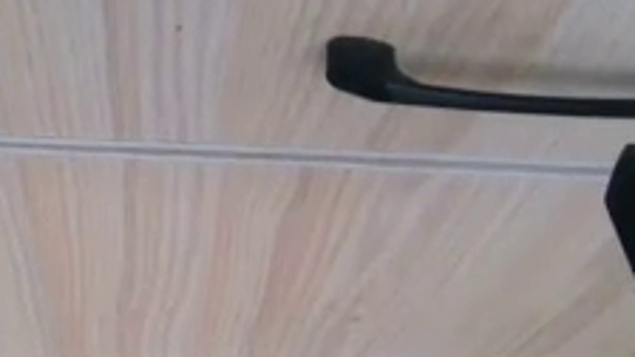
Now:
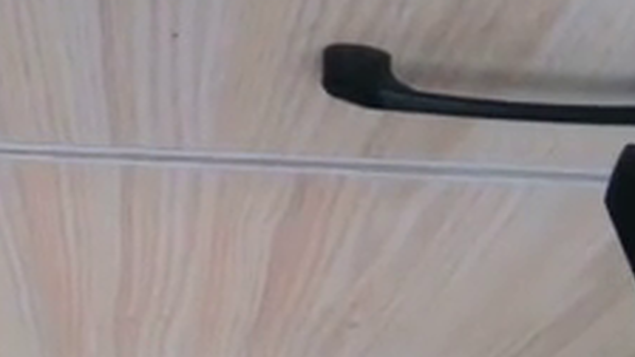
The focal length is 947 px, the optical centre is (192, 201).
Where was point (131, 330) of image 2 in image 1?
[134, 324]
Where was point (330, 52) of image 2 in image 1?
[334, 45]
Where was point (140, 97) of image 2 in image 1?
[143, 90]
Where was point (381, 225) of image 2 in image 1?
[384, 219]
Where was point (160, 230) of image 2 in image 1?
[162, 224]
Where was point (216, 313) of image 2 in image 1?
[219, 307]
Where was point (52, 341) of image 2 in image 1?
[54, 335]
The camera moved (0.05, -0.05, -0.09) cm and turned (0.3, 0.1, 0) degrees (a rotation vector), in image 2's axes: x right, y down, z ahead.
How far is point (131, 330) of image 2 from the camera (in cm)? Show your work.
Same point in image 1: (134, 324)
Lens distortion: small
Corrected for the turn = (134, 324) rotated by (-0.3, -0.1, 0) degrees = (132, 329)
Shift in x = 132 - 131 = 1 px, too small to triangulate
Depth ≈ 50.1 cm
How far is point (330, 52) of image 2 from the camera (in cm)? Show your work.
Same point in image 1: (334, 45)
Lens distortion: small
Corrected for the turn = (334, 45) rotated by (-0.3, -0.1, 0) degrees = (332, 50)
Shift in x = 332 - 330 = 2 px, too small to triangulate
Depth ≈ 28.7 cm
